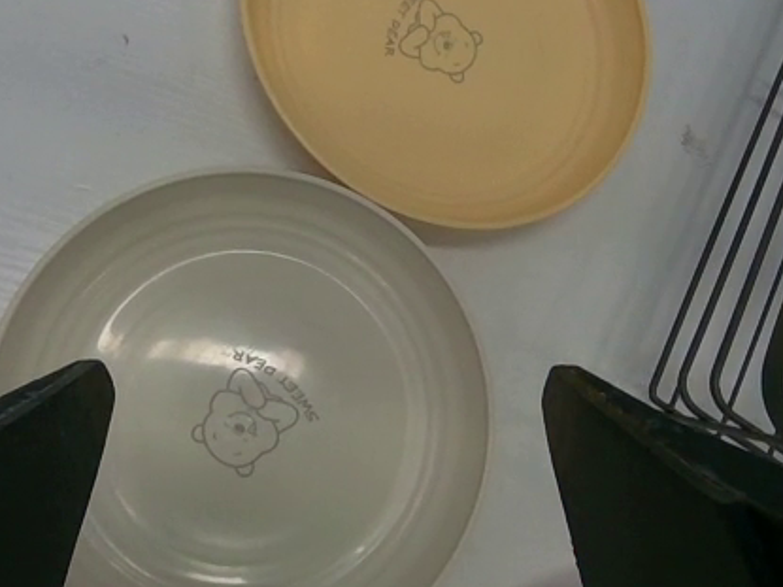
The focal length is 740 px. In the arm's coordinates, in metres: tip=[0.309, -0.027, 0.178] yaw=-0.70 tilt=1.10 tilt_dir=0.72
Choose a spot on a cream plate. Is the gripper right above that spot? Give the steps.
Cream plate: at (253, 423)
Spot straight below the gripper: (228, 405)
Offset right in the image ≈ 0.010 m
Offset up in the image ≈ -0.007 m
Image right, in the arm's axes = (cos(yaw), sin(yaw)) = (cos(-0.70), sin(-0.70)) = (0.765, -0.644)
Image up, in the arm's axes = (-sin(yaw), cos(yaw)) = (0.644, 0.765)
Move = offset right × image right + offset up × image up = 0.010 × (0.765, -0.644) + (-0.007) × (0.644, 0.765) = (0.003, -0.012) m
New position = tip + move = (0.309, -0.027) + (0.003, -0.012) = (0.312, -0.039) m
Distance to move = √(0.003² + (-0.012)²) = 0.012 m
Lined up (within 0.02 m)? 0.012 < 0.02, so yes
